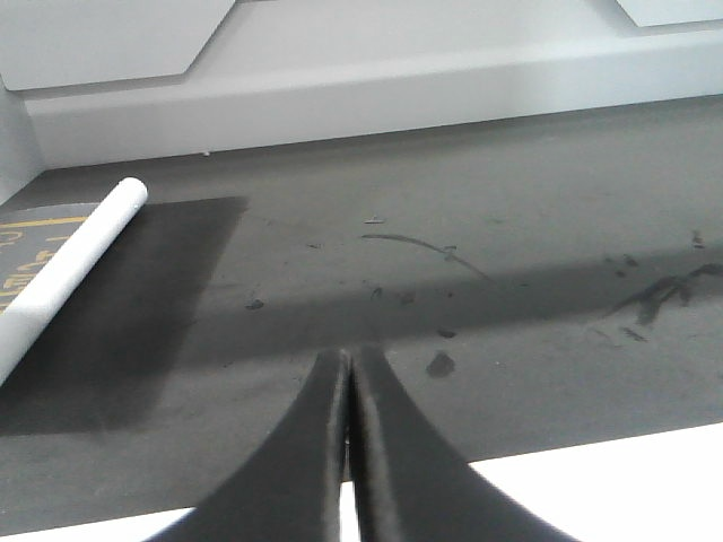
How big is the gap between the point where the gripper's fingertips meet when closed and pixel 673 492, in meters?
0.21

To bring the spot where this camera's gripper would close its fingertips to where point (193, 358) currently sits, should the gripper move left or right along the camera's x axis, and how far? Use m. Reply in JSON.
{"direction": "left", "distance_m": 0.113}

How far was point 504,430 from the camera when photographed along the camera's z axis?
0.32 meters

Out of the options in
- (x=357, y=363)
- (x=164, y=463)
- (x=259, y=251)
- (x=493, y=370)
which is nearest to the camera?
(x=357, y=363)

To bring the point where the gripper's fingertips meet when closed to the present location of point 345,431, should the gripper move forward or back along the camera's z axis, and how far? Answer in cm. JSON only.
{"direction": "back", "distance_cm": 3.0}

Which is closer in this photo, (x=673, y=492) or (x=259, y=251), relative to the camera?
(x=673, y=492)

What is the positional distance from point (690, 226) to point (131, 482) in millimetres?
522

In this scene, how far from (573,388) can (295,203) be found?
42.1 centimetres

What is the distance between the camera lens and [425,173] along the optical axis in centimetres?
75.0

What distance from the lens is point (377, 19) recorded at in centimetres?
88.2

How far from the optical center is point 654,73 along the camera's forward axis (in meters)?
0.98

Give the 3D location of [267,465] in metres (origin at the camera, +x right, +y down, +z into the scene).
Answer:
(-0.011, 0.029, 0.074)

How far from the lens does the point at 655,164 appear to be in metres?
0.70

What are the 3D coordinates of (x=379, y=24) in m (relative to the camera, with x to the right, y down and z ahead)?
(0.048, -0.351, 0.885)

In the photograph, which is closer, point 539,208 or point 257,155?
point 539,208

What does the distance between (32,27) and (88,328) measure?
1.901 feet

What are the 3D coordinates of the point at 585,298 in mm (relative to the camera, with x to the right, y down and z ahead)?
(185, 41, 437)

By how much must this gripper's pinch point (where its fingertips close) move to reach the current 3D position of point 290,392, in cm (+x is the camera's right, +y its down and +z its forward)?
(-3.8, 6.5, 24.4)

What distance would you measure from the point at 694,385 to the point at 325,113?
0.71 m

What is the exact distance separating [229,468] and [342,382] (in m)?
0.24

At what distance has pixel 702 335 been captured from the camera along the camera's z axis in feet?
1.25

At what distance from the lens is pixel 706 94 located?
1011mm

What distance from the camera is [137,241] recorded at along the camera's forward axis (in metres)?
0.61

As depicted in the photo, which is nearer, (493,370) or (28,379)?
(493,370)

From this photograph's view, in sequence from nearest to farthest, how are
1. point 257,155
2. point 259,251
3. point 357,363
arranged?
1. point 357,363
2. point 259,251
3. point 257,155

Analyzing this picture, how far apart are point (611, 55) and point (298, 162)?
0.56 metres

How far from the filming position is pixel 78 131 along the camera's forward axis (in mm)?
905
